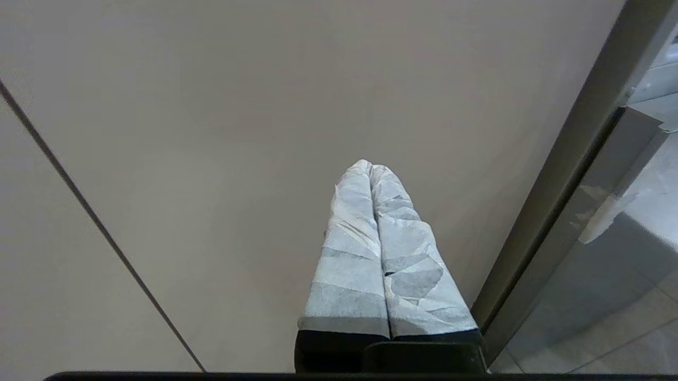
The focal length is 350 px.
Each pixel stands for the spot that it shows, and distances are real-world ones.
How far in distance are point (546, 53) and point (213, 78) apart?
0.310 metres

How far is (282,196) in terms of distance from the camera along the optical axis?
336mm

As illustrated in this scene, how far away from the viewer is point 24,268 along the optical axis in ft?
0.916

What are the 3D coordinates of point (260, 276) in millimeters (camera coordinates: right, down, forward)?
(-94, 97, 405)

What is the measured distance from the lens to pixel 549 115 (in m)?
0.405

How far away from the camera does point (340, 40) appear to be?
255 mm

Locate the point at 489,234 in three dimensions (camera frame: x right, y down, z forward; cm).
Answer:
(24.8, 6.7, 56.8)

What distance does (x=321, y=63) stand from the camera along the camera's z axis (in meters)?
0.262

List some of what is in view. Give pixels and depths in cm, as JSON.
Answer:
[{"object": "plain beige cabinet panel", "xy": [238, 133], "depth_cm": 27.6}]

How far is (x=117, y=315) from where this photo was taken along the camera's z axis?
354 mm

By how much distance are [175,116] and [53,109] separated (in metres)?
0.070

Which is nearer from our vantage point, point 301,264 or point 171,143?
point 171,143

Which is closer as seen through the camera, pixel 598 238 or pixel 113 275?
pixel 113 275

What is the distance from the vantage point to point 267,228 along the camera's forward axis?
357 millimetres

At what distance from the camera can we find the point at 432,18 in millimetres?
268

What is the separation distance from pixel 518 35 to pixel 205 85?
273 millimetres

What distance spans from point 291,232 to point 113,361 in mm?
259

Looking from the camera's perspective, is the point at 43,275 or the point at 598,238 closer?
the point at 43,275
